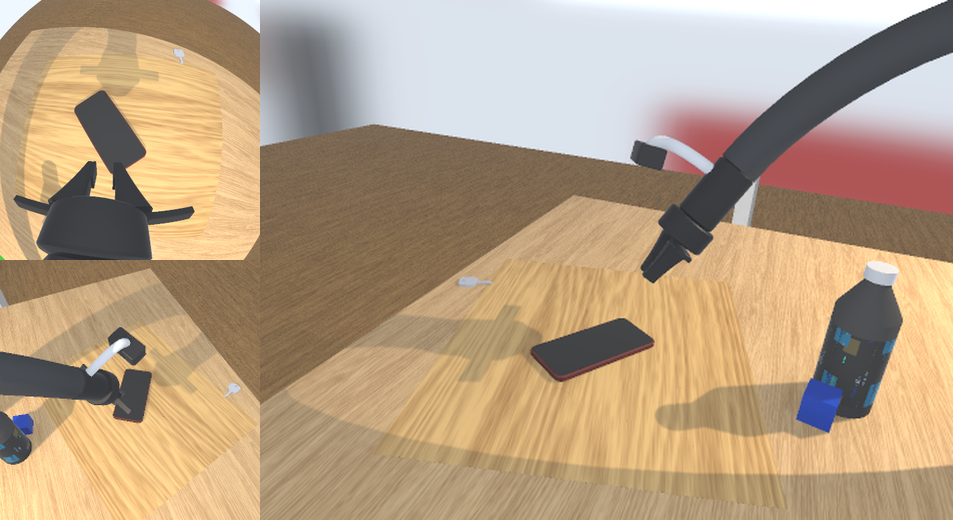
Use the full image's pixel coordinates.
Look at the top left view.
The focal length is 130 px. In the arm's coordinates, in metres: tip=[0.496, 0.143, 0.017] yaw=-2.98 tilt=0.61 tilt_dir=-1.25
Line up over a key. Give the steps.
Key: at (179, 54)
Where the gripper would land, going straight down: (115, 163)
Gap right in the image ≈ 0.143 m
Gap up in the image ≈ 0.239 m
Image right, in the arm's axes = (cos(yaw), sin(yaw)) = (cos(-2.98), sin(-2.98)) = (-0.987, -0.161)
Image up, in the arm's axes = (-sin(yaw), cos(yaw)) = (0.161, -0.987)
Move = gap right · image right + gap up · image up = 0.143 · (-0.987, -0.161) + 0.239 · (0.161, -0.987) = (-0.103, -0.259) m
Goal = tip + move = (0.496, 0.143) + (-0.103, -0.259) = (0.393, -0.116) m
Distance to move = √((-0.103)² + (-0.259)²) = 0.279 m
Lined up already (within 0.02 m)? 0.279 ≥ 0.02, so no
